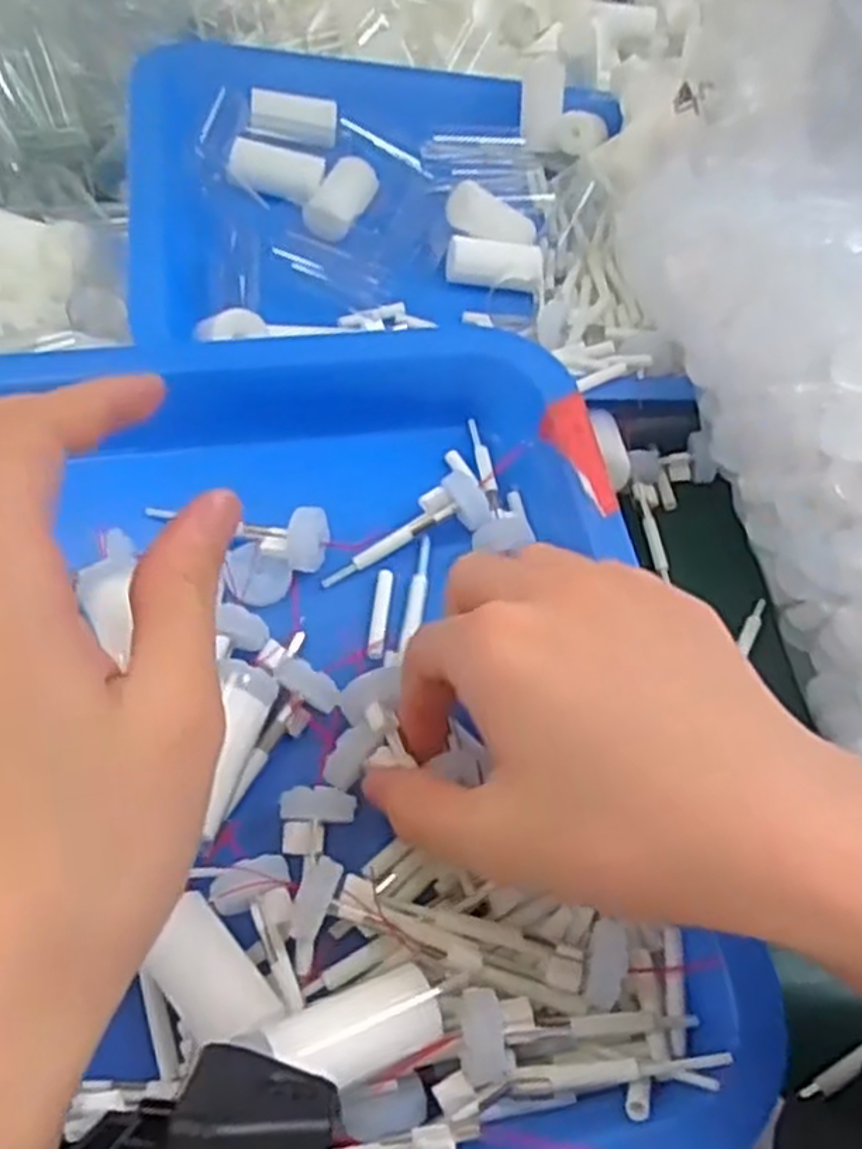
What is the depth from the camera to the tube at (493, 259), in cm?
40.9
